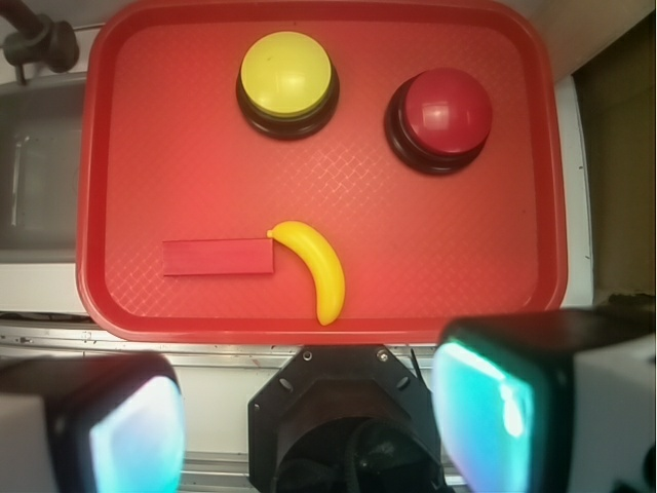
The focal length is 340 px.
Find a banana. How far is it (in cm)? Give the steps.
Pixel: (317, 270)
Opposite edges: (288, 222), (341, 311)
Span in the image = sqrt((341 - 288)^2 + (311 - 222)^2) = 104 px
True span: about 8.3 cm
Depth = focal length * true span / span in the image = 340 * 8.3 / 104 = 27.1 cm
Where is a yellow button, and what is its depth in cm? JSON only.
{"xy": [287, 74], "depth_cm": 25.3}
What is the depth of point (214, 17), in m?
0.29
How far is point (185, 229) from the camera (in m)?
0.28
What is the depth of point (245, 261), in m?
0.28
